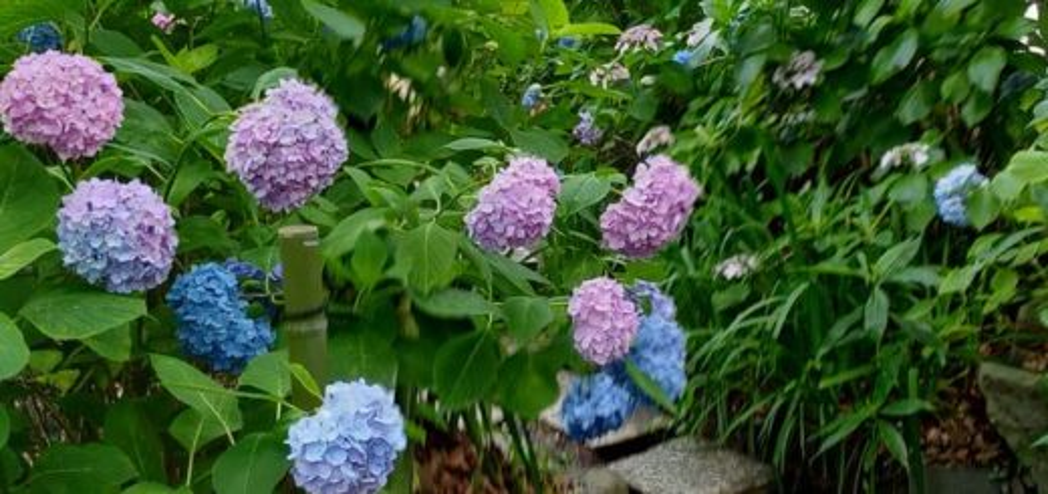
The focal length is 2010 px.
Compute the depth of the blue hydrangea flower near (216, 319) in camera coordinates. The blue hydrangea flower near (216, 319) sits about 2.60 m away.
How far is the green leaf near (79, 313) from where the picture was taken? 2.43 m, roughly.
Is the separation between point (317, 134) and the camera under 2 m? nope
Let me know the depth of point (424, 257). Point (424, 257) sits about 2.66 m away.
Estimate the distance from the camera to point (377, 279). It's about 2.72 m away.
please estimate depth for point (99, 257) Depth: 2.44 m.
